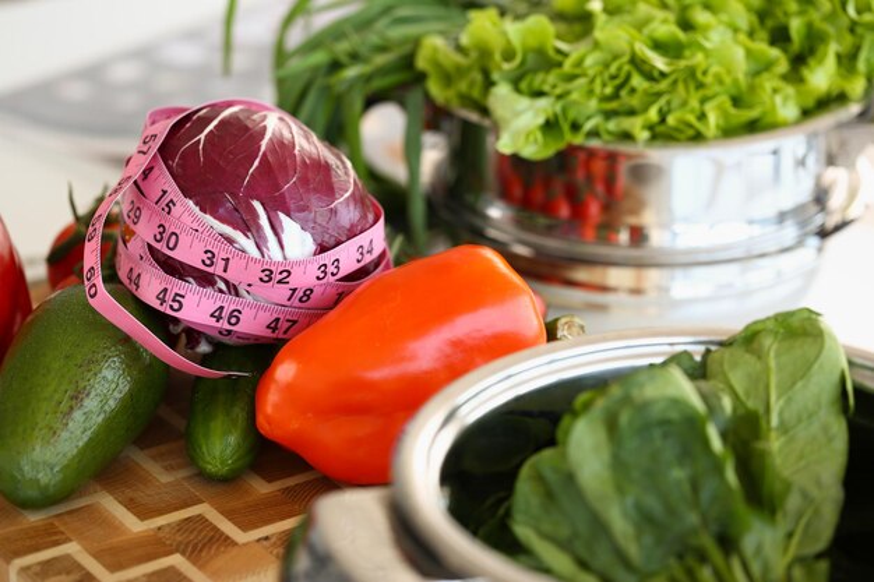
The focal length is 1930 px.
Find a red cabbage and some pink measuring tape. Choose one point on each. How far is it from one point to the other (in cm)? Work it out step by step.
Red cabbage: at (261, 187), depth ≈ 84.7 cm
Pink measuring tape: at (212, 256), depth ≈ 85.0 cm
Gap in the image plane ≈ 3.7 cm
Depth gap = 85.0 − 84.7 = 0.3 cm
Straight-line distance = √(gap in the image plane² + depth gap²) = √(3.7² + 0.3²) = 3.7 cm
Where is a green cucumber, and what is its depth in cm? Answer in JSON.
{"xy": [226, 412], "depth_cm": 84.4}
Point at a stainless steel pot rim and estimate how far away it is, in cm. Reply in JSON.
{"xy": [715, 144], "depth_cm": 105.4}
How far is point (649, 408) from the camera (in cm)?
65.5
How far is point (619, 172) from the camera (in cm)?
107.5
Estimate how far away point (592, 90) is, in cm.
108.0
